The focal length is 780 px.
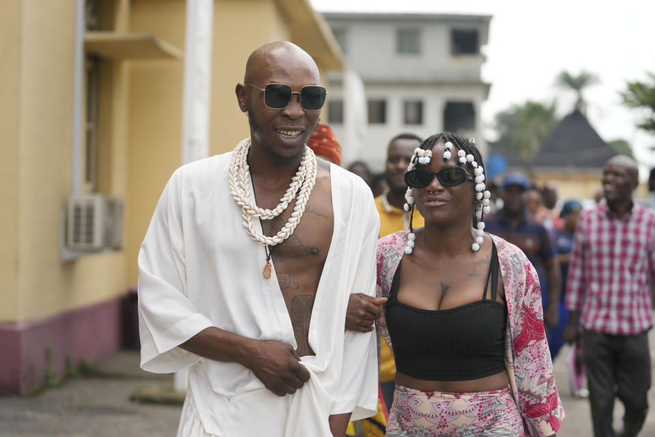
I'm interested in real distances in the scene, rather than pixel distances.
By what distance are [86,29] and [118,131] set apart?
1187mm

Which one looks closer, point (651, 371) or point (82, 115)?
point (651, 371)

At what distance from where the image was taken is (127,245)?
377 inches

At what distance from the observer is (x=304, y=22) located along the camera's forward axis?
11273 millimetres

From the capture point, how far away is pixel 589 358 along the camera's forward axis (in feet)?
19.8

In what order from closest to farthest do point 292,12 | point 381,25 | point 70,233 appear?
1. point 70,233
2. point 292,12
3. point 381,25

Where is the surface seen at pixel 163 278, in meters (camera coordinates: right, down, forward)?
(-0.62, 0.22, 2.94)

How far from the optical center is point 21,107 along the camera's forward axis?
6934mm

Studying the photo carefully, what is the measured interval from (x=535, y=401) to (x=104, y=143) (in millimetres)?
6904

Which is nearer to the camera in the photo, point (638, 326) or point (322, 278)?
point (322, 278)

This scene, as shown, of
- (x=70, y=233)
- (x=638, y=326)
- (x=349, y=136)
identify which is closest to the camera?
(x=638, y=326)

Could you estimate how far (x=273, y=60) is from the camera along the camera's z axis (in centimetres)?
291

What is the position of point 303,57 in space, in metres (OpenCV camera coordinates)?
(-0.09, -0.61, 2.97)

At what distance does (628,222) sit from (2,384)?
18.0 ft

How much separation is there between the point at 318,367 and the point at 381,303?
370mm

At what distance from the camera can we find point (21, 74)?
6.91m

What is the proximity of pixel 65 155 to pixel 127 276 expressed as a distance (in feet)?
7.29

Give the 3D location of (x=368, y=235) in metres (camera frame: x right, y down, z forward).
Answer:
(0.16, 0.07, 3.08)

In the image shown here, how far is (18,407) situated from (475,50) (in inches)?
1350

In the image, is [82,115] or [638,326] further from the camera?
[82,115]

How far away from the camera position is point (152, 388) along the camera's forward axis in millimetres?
7469

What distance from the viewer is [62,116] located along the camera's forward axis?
25.5ft

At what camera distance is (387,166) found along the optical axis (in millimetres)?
5297
